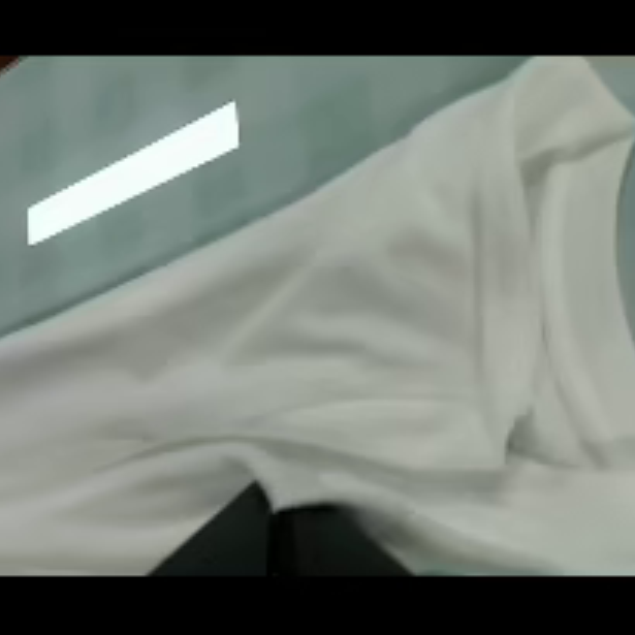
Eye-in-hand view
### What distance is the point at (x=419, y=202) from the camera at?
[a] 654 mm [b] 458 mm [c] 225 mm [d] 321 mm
d

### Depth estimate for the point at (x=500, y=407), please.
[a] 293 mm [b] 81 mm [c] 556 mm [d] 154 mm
a

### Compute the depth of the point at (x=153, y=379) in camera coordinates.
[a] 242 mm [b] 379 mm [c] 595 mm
b

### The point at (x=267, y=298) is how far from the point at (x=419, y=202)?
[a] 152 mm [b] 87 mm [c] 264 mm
b

